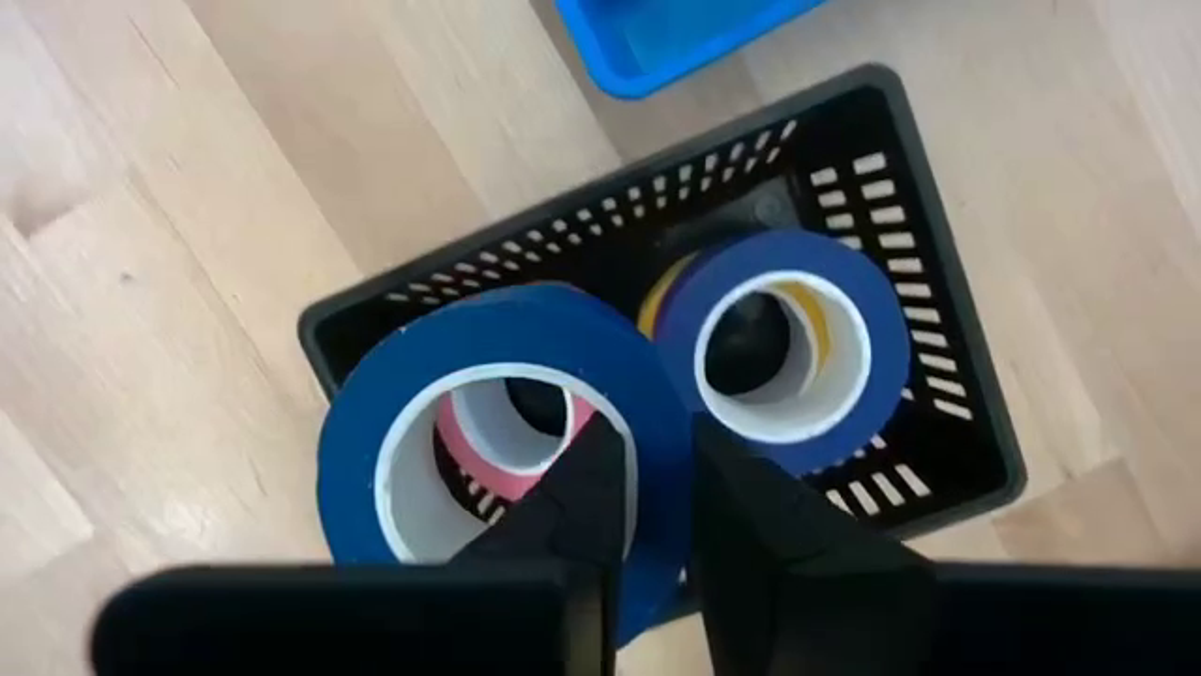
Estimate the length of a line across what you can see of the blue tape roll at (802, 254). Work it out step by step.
Physical span ≈ 6.1 cm
Edge pixels: (687, 274), (895, 408)
Apparent span = √((895 − 687)² + (408 − 274)²) = 247 px
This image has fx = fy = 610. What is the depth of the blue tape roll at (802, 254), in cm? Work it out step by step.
Depth = focal length × physical span ÷ apparent span = 610 × 6.1 ÷ 247 = 15.1 cm
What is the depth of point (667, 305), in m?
0.155
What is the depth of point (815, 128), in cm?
15.6
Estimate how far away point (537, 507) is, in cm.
6.9
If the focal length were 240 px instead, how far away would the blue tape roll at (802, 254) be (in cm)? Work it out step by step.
Depth = focal length × physical span ÷ apparent span = 240 × 6.1 ÷ 247 = 5.9 cm
